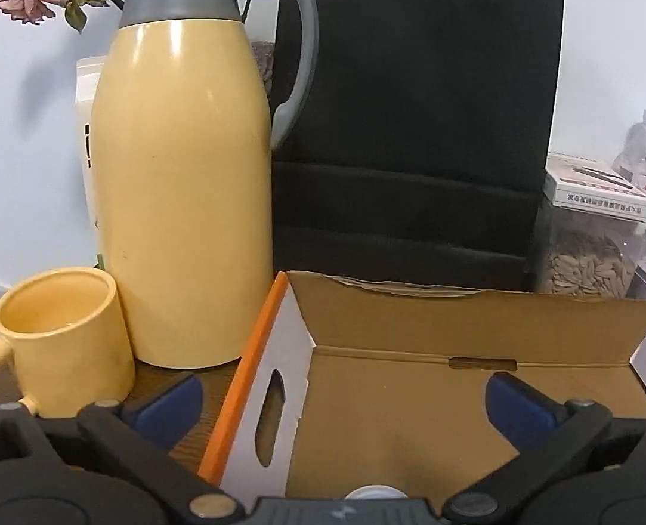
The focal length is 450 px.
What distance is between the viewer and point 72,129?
0.544m

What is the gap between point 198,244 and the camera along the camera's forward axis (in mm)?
288

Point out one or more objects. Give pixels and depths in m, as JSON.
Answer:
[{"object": "yellow thermos", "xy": [181, 179], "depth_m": 0.267}, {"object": "black paper bag", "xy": [414, 119], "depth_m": 0.366}]

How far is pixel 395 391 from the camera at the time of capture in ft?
1.010

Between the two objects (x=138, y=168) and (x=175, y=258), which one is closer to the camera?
(x=138, y=168)

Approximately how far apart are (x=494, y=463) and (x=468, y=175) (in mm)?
240

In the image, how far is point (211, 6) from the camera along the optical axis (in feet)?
0.817

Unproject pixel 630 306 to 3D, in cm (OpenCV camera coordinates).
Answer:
(25.0, 3.5, 29.9)

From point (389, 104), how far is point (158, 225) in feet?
0.718

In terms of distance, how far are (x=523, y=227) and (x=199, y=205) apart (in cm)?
27.8

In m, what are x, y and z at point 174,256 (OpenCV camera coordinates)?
(-0.099, -0.004, 0.284)

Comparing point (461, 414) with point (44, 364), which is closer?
point (44, 364)

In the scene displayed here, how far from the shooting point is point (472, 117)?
0.352 metres

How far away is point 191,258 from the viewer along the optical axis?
0.946ft

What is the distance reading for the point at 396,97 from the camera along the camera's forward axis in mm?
363

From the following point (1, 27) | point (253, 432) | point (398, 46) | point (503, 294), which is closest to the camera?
point (253, 432)

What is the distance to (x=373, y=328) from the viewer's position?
0.331m

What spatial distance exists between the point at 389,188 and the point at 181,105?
20.6 centimetres
